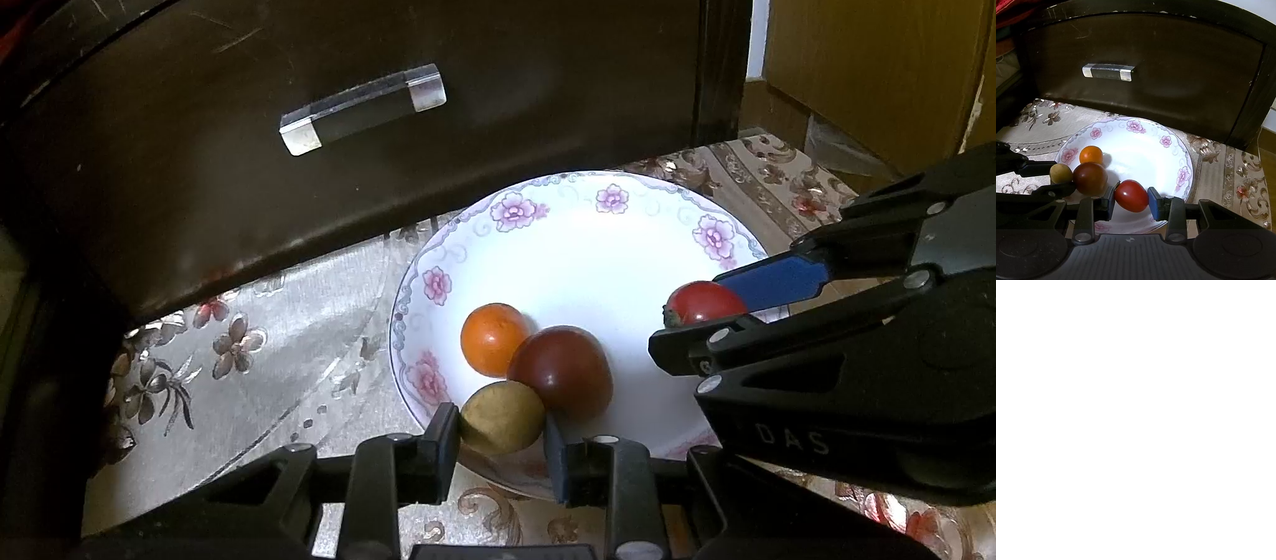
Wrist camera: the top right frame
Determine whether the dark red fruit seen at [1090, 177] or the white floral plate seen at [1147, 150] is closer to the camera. dark red fruit
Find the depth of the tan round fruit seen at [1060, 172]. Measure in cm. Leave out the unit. 15.6
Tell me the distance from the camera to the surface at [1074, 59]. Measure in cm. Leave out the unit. 25.0
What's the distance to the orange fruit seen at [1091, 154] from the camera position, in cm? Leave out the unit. 19.9
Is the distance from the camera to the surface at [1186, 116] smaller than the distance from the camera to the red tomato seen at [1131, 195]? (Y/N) N
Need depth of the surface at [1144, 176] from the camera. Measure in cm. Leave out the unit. 20.5
